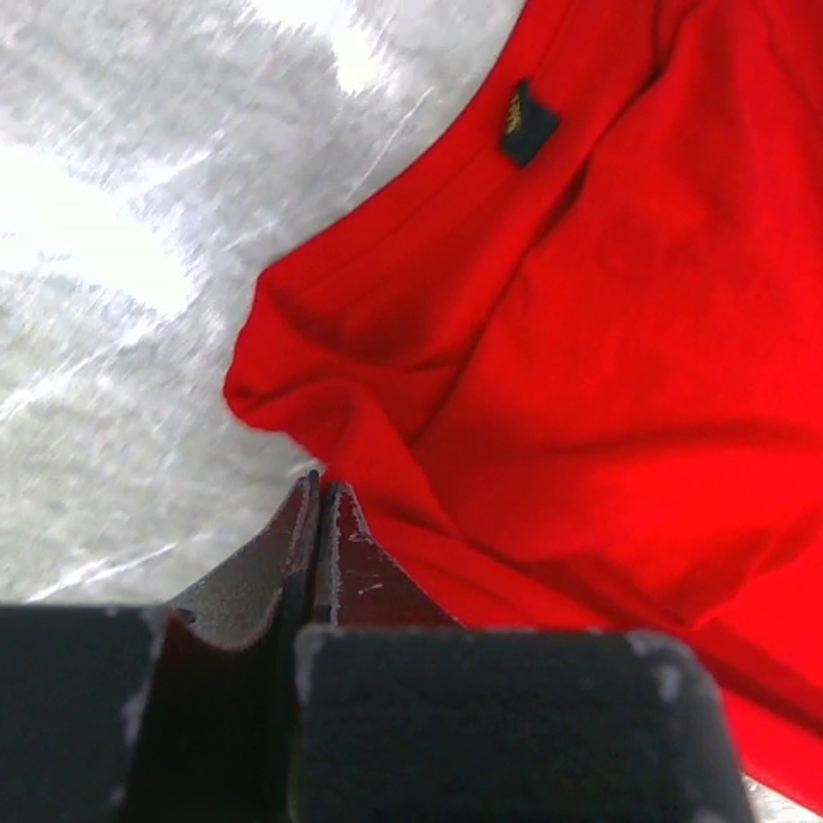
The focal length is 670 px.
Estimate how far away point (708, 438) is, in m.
0.226
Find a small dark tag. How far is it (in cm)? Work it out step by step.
Position in the image: (530, 124)
Edges: (502, 149), (539, 104)
Span in the image = √((539 - 502)² + (149 - 104)²) = 58 px
Physical span ≈ 1.5 cm
Distance from the camera = focal length × physical span / span in the image = 670 × 1.5 / 58 = 17.3 cm
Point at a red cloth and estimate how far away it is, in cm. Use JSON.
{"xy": [599, 376], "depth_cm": 21.5}
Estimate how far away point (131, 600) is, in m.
0.244
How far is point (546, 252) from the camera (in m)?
0.195
